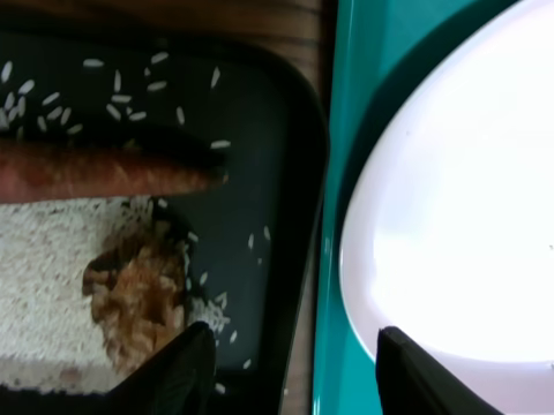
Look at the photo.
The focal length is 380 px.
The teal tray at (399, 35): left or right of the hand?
right
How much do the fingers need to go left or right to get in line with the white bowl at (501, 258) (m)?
right: 0.085 metres
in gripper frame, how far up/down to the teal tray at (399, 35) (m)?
up: 0.070 metres
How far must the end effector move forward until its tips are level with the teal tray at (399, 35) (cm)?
~5.8 centimetres
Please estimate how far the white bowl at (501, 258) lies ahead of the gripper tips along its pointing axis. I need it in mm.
~59 millimetres
